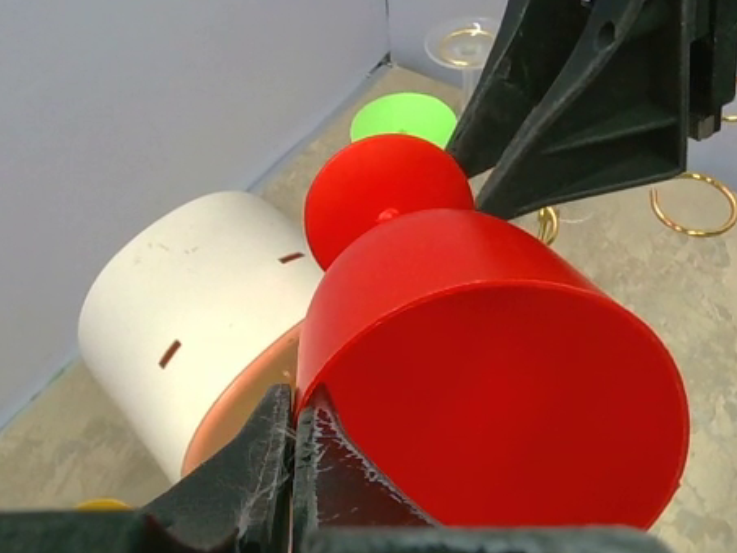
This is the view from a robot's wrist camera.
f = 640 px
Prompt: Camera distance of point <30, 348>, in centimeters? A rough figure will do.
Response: 69 centimeters

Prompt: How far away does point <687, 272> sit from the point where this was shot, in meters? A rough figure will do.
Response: 0.73 meters

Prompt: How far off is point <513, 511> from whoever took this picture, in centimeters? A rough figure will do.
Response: 17 centimeters

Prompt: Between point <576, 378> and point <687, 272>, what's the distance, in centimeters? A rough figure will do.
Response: 64 centimeters

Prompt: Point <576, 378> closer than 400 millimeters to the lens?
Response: Yes

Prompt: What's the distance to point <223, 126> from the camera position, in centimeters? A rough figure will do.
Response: 79 centimeters

